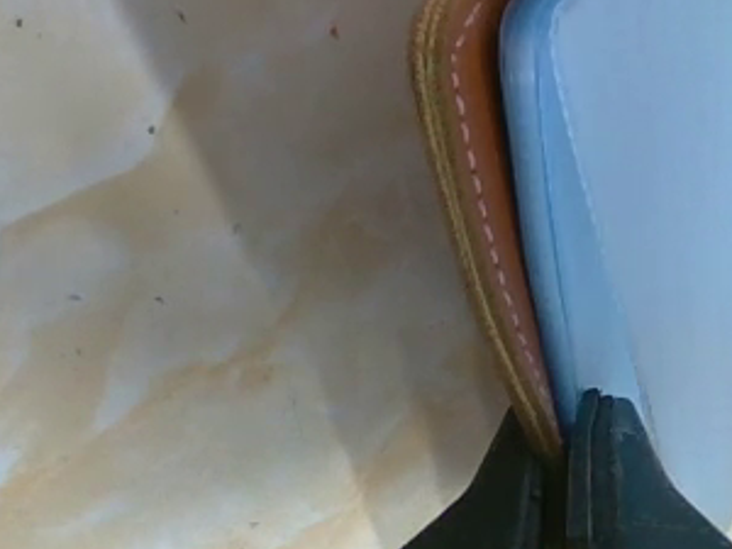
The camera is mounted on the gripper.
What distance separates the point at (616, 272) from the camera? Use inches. 4.8 in.
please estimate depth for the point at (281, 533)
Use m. 0.156 m.
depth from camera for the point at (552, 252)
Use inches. 4.5 in.
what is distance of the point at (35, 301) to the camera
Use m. 0.128 m.
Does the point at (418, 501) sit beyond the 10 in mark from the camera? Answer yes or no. No.
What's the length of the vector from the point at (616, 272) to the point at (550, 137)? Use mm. 22 mm.
